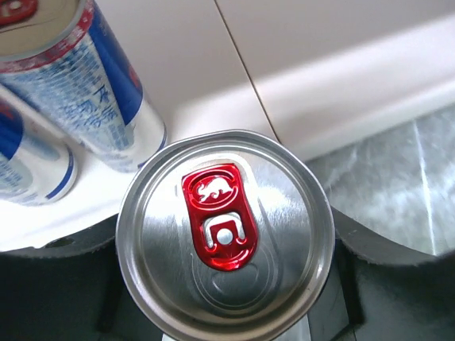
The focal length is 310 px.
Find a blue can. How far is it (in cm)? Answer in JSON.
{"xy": [69, 68], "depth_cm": 12.6}
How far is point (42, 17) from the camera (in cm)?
11.7
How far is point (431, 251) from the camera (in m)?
0.239
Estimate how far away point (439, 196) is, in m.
0.254
